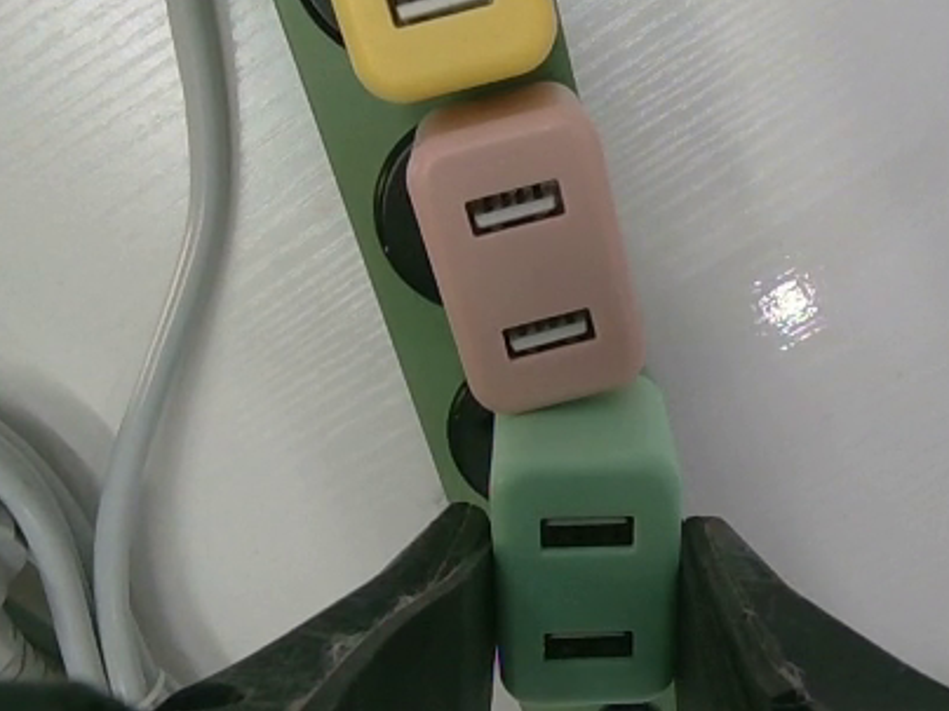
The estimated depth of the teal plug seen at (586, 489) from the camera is 121 mm.
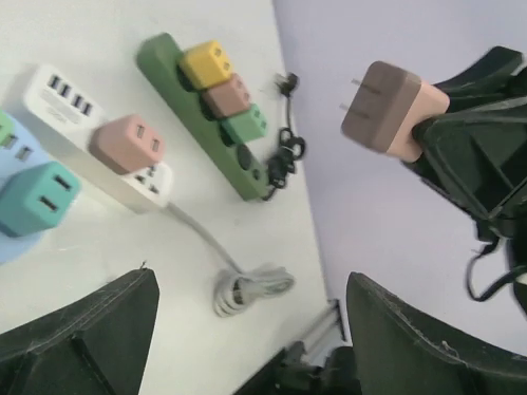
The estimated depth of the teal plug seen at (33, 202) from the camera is 239 mm.
